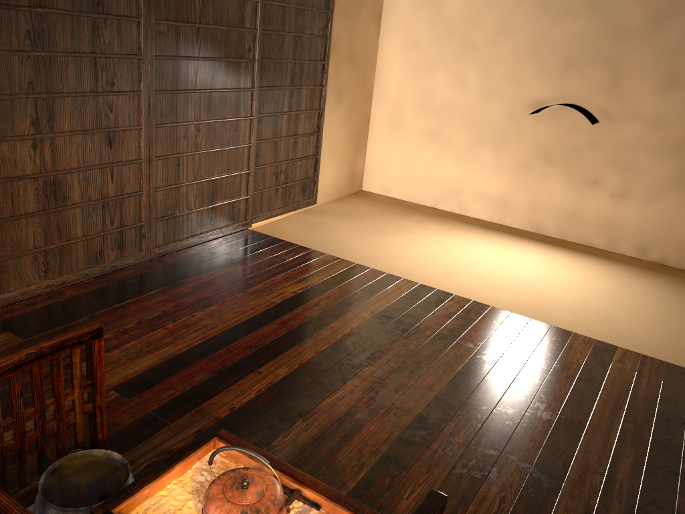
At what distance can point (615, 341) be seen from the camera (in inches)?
132

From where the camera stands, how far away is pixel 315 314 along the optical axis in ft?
10.4

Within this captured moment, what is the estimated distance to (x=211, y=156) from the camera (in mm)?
3914

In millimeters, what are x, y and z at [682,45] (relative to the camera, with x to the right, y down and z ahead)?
(2445, -1398, 4262)

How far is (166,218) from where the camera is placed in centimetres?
370

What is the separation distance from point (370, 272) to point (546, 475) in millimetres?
1897

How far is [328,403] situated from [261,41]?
2.61 meters

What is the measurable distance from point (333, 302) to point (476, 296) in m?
0.99

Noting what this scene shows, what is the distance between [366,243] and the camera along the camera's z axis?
4.48 metres

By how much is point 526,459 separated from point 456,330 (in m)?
1.02

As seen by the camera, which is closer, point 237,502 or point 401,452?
point 237,502

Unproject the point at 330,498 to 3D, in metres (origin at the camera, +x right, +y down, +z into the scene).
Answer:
(-0.03, 0.67, 1.53)

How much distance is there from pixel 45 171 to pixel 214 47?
1324mm

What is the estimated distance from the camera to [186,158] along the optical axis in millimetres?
3734

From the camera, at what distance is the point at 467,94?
5.18 meters

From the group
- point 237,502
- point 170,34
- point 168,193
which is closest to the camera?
point 237,502

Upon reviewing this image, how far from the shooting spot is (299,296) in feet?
11.1

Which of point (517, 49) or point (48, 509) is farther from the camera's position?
point (517, 49)

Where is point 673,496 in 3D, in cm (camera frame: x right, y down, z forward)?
(118, 91, 211)

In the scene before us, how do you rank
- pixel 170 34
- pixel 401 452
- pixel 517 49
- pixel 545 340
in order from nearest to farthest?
pixel 401 452 < pixel 545 340 < pixel 170 34 < pixel 517 49

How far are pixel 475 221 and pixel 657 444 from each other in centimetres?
306

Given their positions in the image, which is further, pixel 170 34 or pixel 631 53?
pixel 631 53

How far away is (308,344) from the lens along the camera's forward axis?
2.87 metres
